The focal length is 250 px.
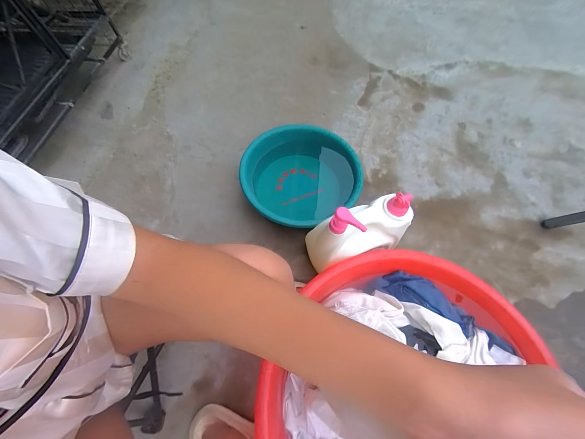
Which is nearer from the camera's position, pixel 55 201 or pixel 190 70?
pixel 55 201

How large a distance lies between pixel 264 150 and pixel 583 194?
1122mm

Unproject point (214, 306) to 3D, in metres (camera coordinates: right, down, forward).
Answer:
(-0.059, 0.064, 0.187)

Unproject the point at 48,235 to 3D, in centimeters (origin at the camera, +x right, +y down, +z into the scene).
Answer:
(-14.8, 0.9, 15.3)

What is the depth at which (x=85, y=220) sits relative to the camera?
17.3 cm

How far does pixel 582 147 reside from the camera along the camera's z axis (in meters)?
0.988

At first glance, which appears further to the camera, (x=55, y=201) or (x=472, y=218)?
(x=472, y=218)

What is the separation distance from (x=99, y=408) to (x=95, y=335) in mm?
99

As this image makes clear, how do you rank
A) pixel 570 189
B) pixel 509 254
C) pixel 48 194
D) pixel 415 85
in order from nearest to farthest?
pixel 48 194 < pixel 509 254 < pixel 570 189 < pixel 415 85

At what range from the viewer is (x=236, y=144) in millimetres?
945

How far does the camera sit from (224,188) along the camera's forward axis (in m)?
0.860

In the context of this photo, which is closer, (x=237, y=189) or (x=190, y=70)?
(x=237, y=189)

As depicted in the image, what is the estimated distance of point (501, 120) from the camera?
104.2 centimetres

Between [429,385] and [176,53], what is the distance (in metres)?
1.584

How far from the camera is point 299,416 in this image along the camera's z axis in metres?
0.496

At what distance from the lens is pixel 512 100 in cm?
108.5

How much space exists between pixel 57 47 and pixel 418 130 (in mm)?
1372

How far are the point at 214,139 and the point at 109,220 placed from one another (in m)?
0.833

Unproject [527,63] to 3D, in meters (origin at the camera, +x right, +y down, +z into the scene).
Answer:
(1.148, -0.764, 1.227)

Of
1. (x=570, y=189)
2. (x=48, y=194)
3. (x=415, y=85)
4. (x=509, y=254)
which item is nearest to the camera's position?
(x=48, y=194)

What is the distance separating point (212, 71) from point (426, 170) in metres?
1.056

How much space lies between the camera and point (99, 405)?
1.041ft

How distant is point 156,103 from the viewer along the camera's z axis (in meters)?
1.070
